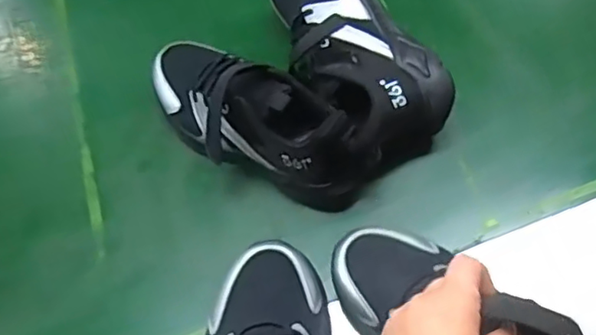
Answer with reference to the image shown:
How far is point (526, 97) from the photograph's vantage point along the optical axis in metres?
0.58

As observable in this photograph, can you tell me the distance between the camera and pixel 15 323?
0.56 meters

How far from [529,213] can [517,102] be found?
118mm

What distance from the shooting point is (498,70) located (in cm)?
61.1

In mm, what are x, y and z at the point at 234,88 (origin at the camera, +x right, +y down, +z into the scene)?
(-52, -68, 528)

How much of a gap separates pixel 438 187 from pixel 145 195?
27.4 centimetres

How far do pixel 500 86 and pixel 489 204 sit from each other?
0.442 ft

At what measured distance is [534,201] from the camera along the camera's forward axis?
0.54m

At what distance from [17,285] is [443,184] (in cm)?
39.3

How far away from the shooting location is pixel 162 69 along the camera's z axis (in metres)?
0.60

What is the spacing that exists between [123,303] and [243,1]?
0.36 metres

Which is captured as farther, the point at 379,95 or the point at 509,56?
the point at 509,56

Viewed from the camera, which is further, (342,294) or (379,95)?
(379,95)

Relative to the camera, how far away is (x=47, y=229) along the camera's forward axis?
604 millimetres

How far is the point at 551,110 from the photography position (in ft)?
1.89

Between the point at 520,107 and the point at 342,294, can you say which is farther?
the point at 520,107

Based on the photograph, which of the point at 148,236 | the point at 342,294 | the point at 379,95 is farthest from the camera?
the point at 148,236

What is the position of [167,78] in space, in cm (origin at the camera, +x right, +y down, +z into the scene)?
(-12.1, -8.5, 59.6)

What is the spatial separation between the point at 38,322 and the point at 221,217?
0.578 feet

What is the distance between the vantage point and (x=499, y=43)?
2.071 feet

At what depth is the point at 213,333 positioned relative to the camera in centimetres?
45.4

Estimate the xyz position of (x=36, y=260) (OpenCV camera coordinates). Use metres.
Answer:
(-0.234, 0.084, 0.591)

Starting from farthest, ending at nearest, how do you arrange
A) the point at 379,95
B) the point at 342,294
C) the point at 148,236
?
the point at 148,236 → the point at 379,95 → the point at 342,294
